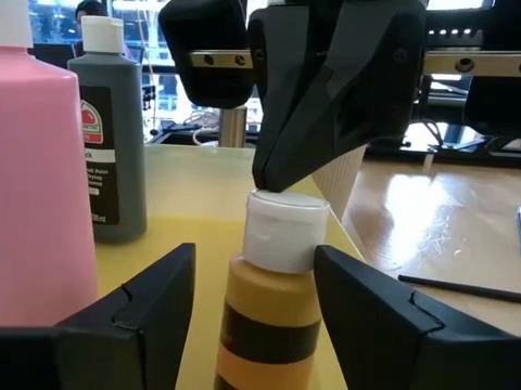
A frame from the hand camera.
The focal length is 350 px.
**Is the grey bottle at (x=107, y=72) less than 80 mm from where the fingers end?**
Nope.

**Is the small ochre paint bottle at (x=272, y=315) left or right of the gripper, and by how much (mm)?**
5 mm to the right.

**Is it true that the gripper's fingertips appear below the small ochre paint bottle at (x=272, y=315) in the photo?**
Nope.

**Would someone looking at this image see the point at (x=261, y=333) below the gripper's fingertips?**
Yep.

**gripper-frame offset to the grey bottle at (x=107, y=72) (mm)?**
83 mm to the left, 55 mm up, 142 mm forward.

